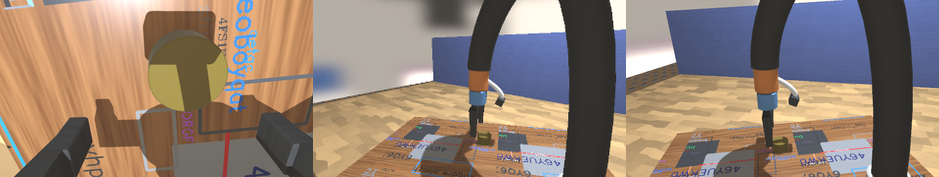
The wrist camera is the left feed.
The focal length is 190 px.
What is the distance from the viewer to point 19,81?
0.433 feet

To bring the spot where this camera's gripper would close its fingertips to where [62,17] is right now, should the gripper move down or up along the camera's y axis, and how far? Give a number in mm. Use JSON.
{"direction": "up", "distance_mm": 66}

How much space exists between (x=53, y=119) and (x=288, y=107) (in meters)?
0.185

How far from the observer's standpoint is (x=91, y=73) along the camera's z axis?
131 mm

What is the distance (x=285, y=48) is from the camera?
127mm

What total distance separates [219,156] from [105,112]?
0.106m

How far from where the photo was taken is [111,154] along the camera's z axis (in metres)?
0.162

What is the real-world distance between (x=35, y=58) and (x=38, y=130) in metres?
0.061

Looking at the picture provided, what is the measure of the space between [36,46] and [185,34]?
0.317 feet

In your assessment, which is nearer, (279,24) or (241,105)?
(279,24)

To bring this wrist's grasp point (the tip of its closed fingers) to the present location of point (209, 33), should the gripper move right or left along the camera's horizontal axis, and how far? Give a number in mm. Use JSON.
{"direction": "right", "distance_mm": 25}

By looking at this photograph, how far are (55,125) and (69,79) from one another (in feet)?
0.142

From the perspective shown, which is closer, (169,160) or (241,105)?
(241,105)

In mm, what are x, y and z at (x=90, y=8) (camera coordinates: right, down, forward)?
(-40, -49, 114)

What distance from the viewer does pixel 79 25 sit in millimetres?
117

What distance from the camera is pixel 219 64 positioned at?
0.334ft

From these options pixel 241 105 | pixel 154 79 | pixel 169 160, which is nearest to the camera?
pixel 154 79

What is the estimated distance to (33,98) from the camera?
0.138 meters

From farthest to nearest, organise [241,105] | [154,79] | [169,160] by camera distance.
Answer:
[169,160], [241,105], [154,79]

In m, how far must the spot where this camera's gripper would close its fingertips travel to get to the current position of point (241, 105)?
0.069

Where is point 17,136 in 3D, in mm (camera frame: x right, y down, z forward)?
(-113, 38, 151)

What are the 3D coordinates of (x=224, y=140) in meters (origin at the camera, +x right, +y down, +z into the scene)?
(0.058, 0.045, 0.159)

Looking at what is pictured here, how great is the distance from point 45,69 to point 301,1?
0.172 metres

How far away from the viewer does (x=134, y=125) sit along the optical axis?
0.492 ft

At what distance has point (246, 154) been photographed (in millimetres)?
166

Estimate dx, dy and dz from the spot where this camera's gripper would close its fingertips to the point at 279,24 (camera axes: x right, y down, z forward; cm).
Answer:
(6.9, -6.4, 1.5)
